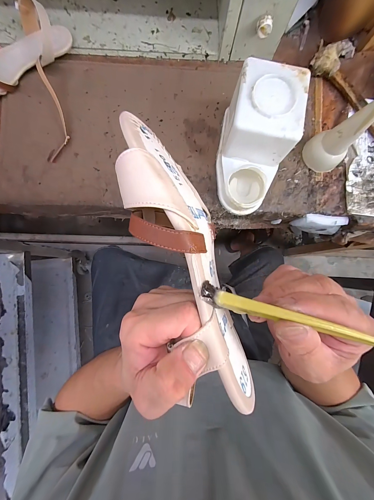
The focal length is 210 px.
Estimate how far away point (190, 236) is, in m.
0.123
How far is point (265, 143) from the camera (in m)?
0.300
